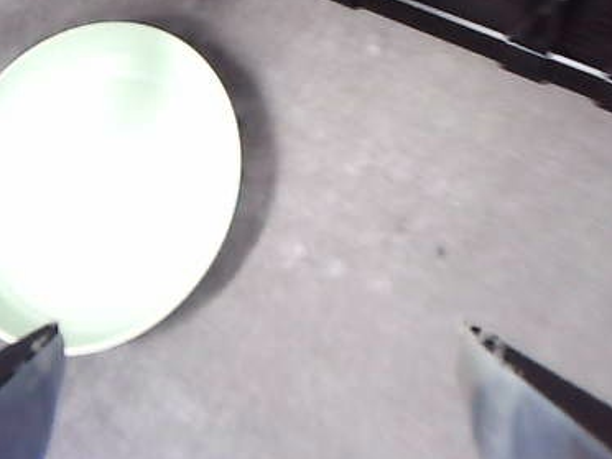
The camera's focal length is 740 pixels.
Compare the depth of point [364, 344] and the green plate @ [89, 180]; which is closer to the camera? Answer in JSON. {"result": "point [364, 344]"}
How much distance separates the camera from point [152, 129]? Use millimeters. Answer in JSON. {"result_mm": 449}
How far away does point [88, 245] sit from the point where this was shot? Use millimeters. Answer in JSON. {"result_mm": 443}
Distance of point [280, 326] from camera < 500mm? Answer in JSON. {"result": true}
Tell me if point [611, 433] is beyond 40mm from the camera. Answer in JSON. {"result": true}
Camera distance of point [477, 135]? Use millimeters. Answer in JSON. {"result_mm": 389}
